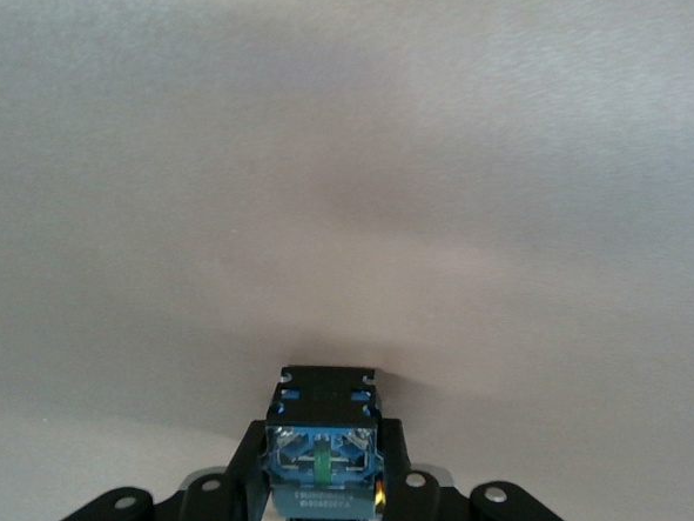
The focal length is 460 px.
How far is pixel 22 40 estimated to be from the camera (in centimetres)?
12.0

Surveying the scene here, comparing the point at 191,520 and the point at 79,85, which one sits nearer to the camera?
the point at 191,520

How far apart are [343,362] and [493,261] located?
0.059 meters

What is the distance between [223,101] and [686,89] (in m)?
0.122

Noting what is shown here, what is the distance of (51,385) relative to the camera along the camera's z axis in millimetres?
161

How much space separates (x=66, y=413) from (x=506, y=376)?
0.521 feet

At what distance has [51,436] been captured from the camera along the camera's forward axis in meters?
0.170

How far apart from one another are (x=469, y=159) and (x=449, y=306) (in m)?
0.046

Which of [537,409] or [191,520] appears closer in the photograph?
[191,520]

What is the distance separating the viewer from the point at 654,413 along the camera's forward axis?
6.17 inches

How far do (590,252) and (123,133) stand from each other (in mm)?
139

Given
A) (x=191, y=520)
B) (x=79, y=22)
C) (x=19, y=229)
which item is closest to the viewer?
(x=191, y=520)

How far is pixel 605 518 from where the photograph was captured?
176 mm

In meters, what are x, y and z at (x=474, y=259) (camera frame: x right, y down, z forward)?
(0.039, 0.000, 0.138)

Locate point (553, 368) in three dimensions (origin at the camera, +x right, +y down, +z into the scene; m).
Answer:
(0.070, 0.037, 0.152)

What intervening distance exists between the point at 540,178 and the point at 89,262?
13.8cm

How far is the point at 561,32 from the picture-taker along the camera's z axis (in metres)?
0.114

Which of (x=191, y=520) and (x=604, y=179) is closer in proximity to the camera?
(x=191, y=520)

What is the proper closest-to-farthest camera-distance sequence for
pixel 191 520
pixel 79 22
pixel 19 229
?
1. pixel 191 520
2. pixel 79 22
3. pixel 19 229

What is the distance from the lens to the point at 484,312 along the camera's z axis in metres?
0.144

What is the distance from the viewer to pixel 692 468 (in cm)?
16.5

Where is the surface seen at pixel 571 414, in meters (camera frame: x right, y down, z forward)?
(0.080, 0.055, 0.158)

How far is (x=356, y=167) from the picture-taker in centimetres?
12.9
